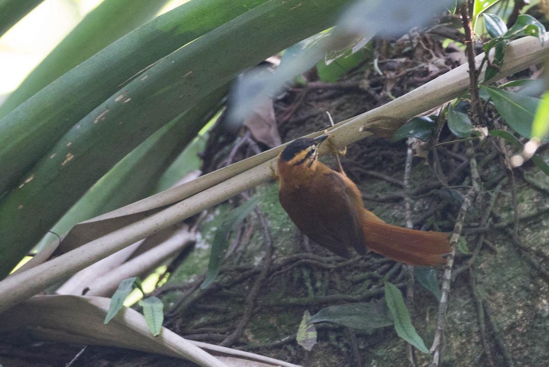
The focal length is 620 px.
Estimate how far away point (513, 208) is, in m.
0.43
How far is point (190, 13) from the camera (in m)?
0.42
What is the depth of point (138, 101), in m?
0.42
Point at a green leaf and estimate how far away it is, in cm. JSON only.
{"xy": [142, 167], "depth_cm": 55.3}
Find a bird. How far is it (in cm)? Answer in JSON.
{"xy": [344, 211], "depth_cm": 46.1}
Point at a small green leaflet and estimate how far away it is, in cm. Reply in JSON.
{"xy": [224, 239], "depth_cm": 45.2}
